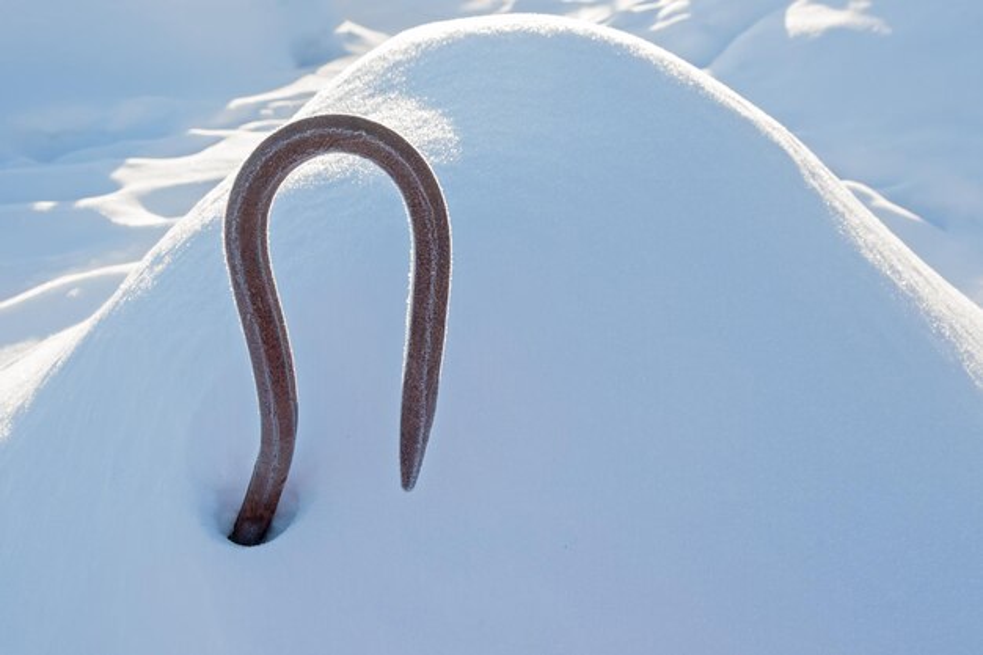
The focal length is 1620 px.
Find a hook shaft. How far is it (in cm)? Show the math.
Position in the image: (269, 307)
Endpoints: (259, 542), (354, 118)
Apparent span = √((354 - 259)² + (542 - 118)²) = 435 px
Physical span ≈ 30.0 cm
Distance from the camera = focal length · physical span / apparent span = 1620 · 30.0 / 435 = 111.7 cm
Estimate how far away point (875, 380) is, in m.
1.274
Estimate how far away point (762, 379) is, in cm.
123.7
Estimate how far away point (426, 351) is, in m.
1.136
